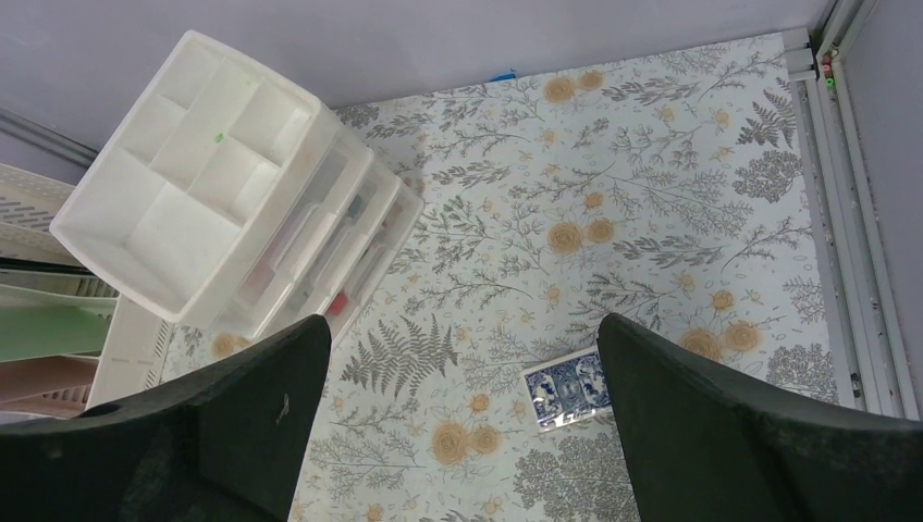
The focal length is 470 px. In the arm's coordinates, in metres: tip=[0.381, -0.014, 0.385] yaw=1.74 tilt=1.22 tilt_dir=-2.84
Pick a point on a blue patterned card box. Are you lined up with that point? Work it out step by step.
Blue patterned card box: at (565, 383)
Going straight down, the gripper lands at: (585, 393)
Offset right in the image ~ -0.020 m
Offset up in the image ~ 0.010 m
Image right, in the arm's axes = (cos(yaw), sin(yaw)) = (cos(1.74), sin(1.74)) = (-0.168, 0.986)
Image up, in the arm's axes = (-sin(yaw), cos(yaw)) = (-0.986, -0.168)
Move = offset right * image right + offset up * image up = -0.020 * (-0.168, 0.986) + 0.010 * (-0.986, -0.168) = (-0.007, -0.021) m
Goal = tip + move = (0.381, -0.014) + (-0.007, -0.021) = (0.374, -0.035) m
Length of the move = sqrt((-0.007)**2 + (-0.021)**2) = 0.022 m
Lined up (within 0.02 m)? 0.022 >= 0.02, so no
